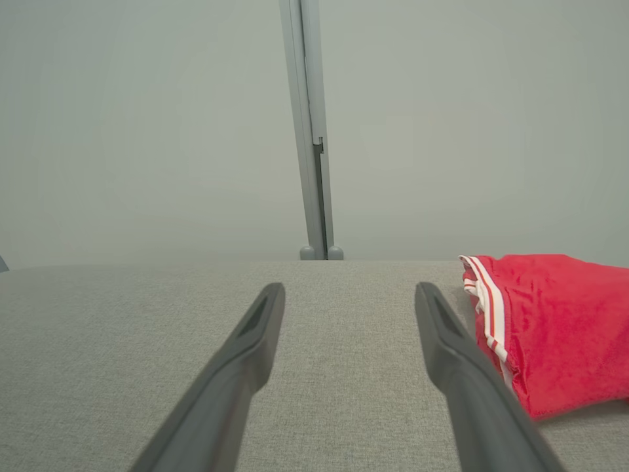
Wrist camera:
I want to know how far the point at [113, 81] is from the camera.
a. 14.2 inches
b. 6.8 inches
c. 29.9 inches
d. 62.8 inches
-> c.
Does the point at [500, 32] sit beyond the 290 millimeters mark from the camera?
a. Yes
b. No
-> a.
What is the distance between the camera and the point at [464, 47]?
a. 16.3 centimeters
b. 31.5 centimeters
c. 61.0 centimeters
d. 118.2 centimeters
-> c.
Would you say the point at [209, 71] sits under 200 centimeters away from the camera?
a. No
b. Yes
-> b.
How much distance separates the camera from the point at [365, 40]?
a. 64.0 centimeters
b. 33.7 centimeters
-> a.
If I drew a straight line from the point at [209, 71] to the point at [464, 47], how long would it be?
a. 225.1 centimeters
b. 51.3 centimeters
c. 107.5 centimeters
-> b.
